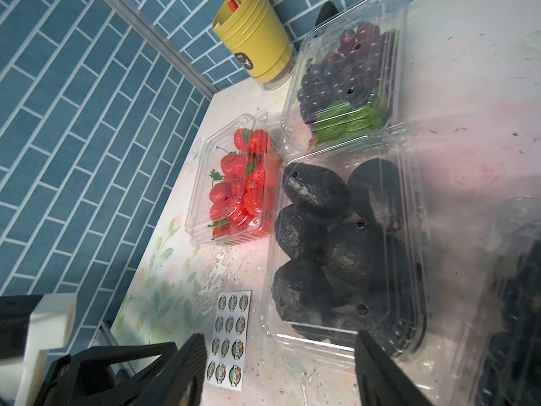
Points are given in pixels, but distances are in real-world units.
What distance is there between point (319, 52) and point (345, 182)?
0.673ft

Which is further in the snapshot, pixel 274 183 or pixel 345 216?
pixel 274 183

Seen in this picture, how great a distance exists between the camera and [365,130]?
0.264 m

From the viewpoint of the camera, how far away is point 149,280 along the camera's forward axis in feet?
1.837

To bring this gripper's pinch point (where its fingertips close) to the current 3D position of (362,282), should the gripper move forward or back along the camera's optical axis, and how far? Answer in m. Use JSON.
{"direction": "forward", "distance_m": 0.101}

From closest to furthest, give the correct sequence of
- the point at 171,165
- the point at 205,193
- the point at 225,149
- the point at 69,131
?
1. the point at 205,193
2. the point at 225,149
3. the point at 69,131
4. the point at 171,165

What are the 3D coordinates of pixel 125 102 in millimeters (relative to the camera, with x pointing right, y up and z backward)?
(-392, 252, -631)

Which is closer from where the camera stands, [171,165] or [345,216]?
[345,216]

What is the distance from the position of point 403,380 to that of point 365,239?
0.149 meters

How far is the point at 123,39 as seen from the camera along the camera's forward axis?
62.3cm

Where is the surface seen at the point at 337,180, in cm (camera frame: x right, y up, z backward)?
(7.3, 2.2, -24.4)

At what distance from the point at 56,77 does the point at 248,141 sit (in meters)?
0.500

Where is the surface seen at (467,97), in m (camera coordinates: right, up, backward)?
(0.229, 0.114, -0.266)

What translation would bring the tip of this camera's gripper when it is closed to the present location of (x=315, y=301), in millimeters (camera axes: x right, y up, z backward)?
(37, -26, -101)

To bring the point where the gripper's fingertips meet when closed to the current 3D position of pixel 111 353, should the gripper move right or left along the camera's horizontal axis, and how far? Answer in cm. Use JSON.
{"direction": "left", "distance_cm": 12.2}

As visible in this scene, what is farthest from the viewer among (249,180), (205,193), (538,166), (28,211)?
(28,211)

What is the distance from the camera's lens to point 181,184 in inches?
26.16

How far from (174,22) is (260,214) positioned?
1.948 ft

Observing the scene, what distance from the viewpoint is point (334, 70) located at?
29.8 cm

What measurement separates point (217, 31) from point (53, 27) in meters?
0.401

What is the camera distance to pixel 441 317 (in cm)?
20.2

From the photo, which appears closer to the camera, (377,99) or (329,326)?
(329,326)

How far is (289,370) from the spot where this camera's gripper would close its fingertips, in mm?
219

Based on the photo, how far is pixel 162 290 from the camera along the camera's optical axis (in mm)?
507

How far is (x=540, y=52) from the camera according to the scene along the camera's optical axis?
0.239m

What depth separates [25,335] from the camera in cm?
15.1

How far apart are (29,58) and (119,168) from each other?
0.845 ft
